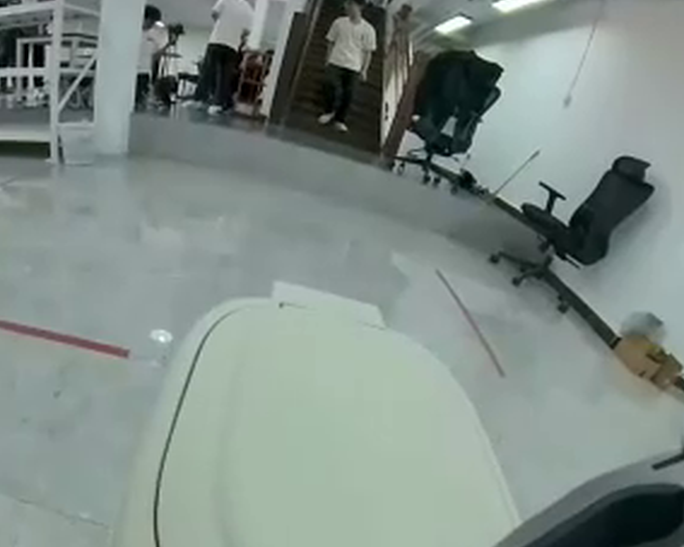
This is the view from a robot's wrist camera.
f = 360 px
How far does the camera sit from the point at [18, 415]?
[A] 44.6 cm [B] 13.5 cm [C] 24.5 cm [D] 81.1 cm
[A] 44.6 cm

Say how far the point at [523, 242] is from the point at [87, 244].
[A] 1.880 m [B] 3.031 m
[B] 3.031 m

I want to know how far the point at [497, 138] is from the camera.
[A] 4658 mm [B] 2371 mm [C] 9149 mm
[A] 4658 mm

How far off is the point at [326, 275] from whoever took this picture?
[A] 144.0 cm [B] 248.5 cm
[A] 144.0 cm

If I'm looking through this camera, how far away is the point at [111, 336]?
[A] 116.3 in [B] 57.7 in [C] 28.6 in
[C] 28.6 in

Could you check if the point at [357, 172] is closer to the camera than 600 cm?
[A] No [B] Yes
[B] Yes

